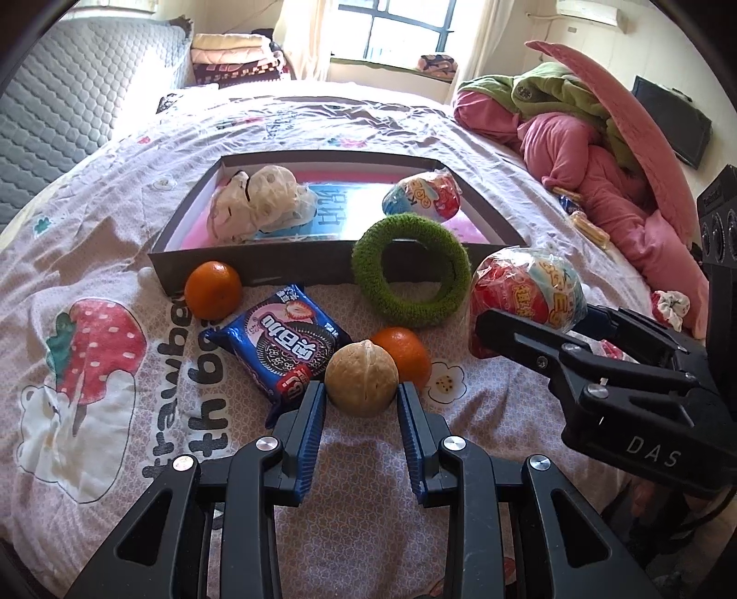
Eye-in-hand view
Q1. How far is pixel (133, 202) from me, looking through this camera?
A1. In this image, the depth of pixel (133, 202) is roughly 0.233 m.

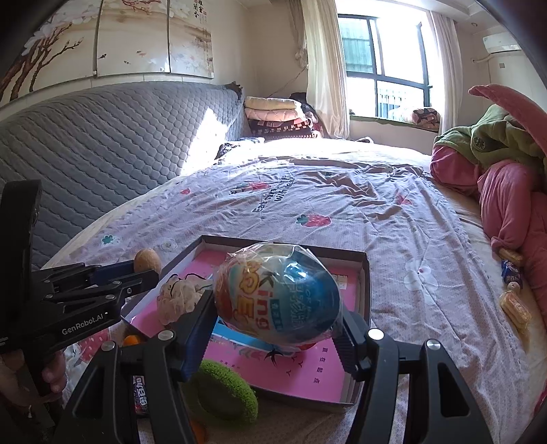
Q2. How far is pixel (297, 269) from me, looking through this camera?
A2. In this image, the depth of pixel (297, 269) is roughly 0.090 m.

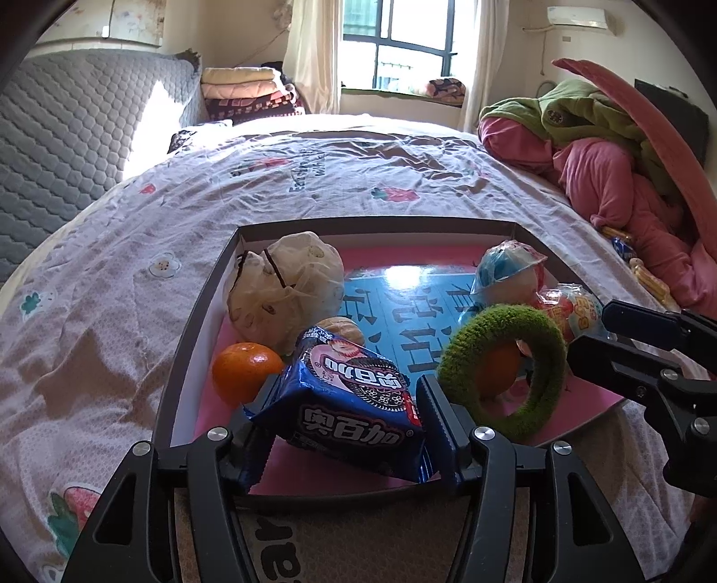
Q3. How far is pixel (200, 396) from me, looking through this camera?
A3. In this image, the depth of pixel (200, 396) is roughly 0.136 m.

